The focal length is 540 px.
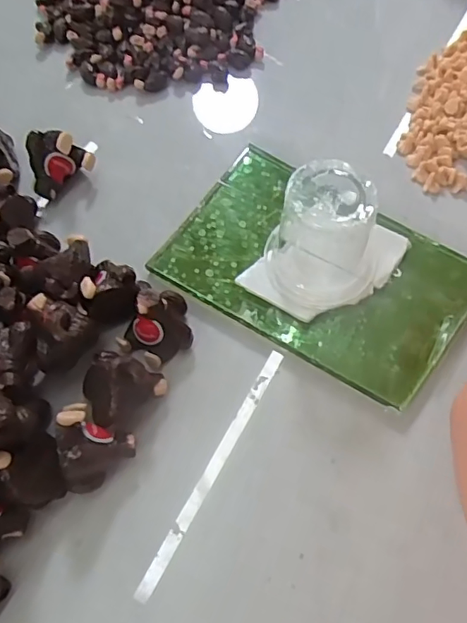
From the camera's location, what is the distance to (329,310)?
0.18 metres

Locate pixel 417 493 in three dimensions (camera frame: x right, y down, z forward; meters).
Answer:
(0.056, 0.055, 0.162)

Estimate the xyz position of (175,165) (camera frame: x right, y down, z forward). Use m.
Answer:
(-0.024, -0.060, 0.226)

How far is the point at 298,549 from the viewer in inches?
6.17

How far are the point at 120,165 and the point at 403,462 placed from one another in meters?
0.16

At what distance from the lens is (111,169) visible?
0.22 meters

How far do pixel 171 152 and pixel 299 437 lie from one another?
13.0cm

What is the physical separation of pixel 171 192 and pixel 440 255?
107 millimetres

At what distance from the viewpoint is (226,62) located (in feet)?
0.81

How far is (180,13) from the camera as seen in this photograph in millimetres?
254

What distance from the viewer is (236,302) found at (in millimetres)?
188

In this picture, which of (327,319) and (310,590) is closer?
(310,590)

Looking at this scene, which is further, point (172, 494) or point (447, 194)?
point (447, 194)

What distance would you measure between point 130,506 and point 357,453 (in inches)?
2.82

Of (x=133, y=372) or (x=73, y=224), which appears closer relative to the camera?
(x=133, y=372)

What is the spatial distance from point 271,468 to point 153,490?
3.7 cm

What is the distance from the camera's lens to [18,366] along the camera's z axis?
0.16 m

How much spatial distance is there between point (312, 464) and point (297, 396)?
0.02 meters

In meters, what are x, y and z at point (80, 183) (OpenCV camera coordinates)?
(-0.062, -0.051, 0.220)

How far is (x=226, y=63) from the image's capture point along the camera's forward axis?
0.24 m

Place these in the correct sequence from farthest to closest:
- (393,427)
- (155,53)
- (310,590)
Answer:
1. (155,53)
2. (393,427)
3. (310,590)

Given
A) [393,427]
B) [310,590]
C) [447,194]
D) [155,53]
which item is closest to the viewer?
[310,590]

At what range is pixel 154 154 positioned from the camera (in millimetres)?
228
